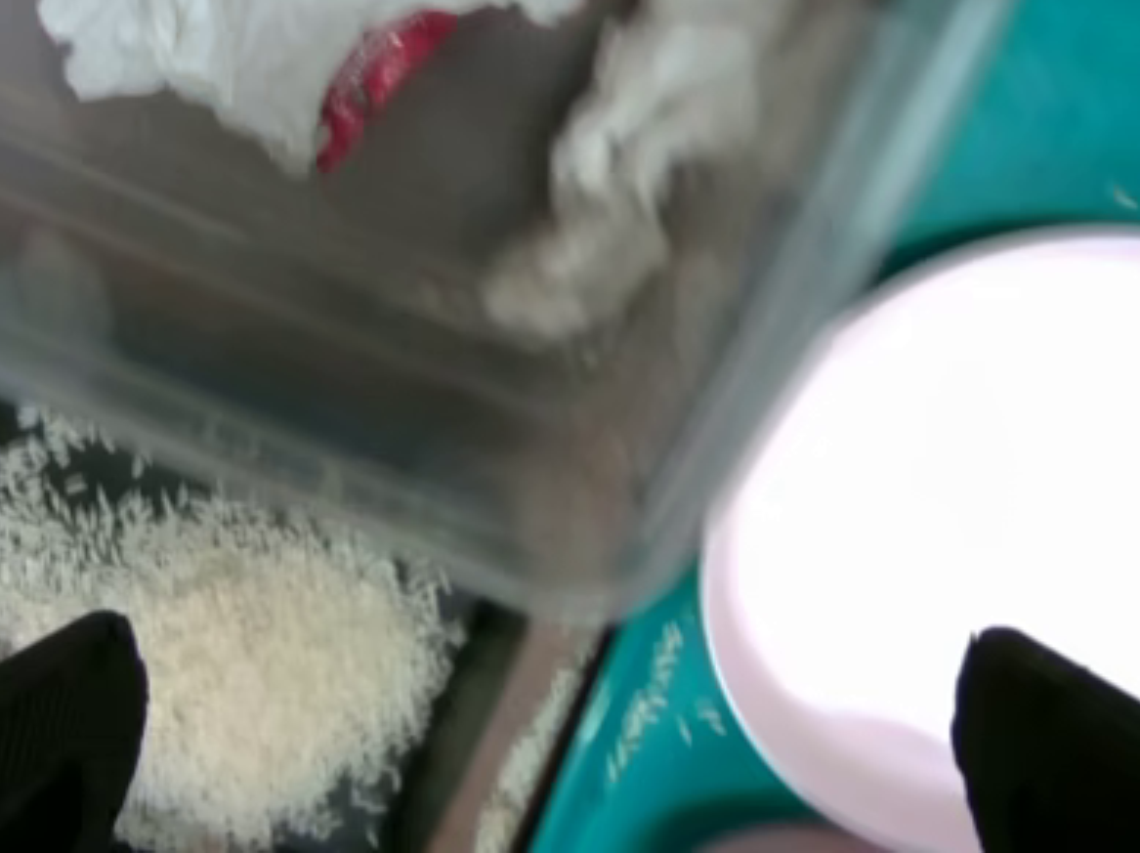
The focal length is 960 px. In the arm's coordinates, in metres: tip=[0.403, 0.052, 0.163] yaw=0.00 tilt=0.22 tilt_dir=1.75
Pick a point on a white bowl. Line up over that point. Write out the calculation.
White bowl: pixel (1094, 455)
Where the gripper would land: (576, 309)
Gap right in the image ≈ 0.143 m
Gap up in the image ≈ -0.039 m
Image right, in the arm's axes = (cos(yaw), sin(yaw)) = (cos(0.00), sin(0.00)) = (1.000, 0.000)
Image up, in the arm's axes = (-sin(yaw), cos(yaw)) = (0.000, 1.000)
Move = gap right × image right + gap up × image up = 0.143 × (1.000, 0.000) + (-0.039) × (0.000, 1.000) = (0.143, -0.039) m
Goal = tip + move = (0.403, 0.052) + (0.143, -0.039) = (0.546, 0.013) m
Distance to move = √(0.143² + (-0.039)²) = 0.148 m
Already lined up (within 0.02 m)? 0.148 ≥ 0.02, so no
